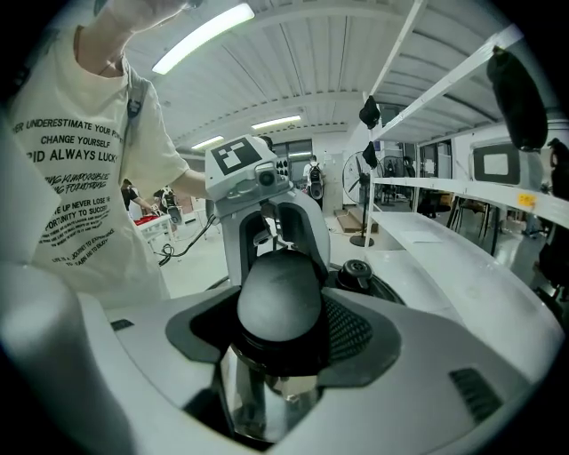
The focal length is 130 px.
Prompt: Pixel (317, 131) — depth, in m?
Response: 3.884m

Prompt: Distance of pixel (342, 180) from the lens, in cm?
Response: 368.9cm

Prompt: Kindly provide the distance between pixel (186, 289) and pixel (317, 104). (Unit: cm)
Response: 435.4cm

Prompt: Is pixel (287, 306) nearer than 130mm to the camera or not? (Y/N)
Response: Y

